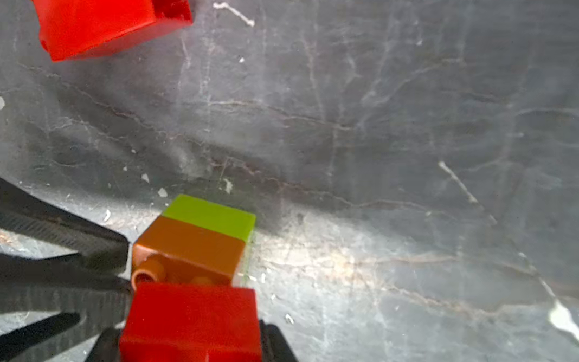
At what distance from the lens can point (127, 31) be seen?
9.1cm

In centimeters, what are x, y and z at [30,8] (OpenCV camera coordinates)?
(-10.4, -6.5, 12.0)

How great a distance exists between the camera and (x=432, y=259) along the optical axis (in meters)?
0.139

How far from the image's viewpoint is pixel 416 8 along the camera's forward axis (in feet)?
0.374

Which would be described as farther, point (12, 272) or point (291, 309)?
point (291, 309)

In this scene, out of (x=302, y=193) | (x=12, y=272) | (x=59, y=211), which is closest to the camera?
(x=12, y=272)

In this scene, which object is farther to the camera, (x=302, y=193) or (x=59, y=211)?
(x=302, y=193)

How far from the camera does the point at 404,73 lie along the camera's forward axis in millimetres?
120

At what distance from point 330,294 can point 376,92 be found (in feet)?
0.229

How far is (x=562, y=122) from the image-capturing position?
0.122 meters

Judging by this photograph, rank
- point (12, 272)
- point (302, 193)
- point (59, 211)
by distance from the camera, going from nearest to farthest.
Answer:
point (12, 272) < point (59, 211) < point (302, 193)

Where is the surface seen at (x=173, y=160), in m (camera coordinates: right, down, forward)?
(-0.045, -0.007, 0.136)

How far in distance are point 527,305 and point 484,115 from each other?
0.189ft

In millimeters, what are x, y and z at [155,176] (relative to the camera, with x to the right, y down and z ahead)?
(-54, -1, 139)

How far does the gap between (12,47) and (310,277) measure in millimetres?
150

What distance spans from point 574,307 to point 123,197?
152 mm

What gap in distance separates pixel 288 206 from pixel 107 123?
0.078 metres

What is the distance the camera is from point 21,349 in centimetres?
9.4

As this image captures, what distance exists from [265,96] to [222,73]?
0.055ft

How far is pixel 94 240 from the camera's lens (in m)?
0.110

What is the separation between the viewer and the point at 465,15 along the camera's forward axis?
114 mm

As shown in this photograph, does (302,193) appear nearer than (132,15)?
No

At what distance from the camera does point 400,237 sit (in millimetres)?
137
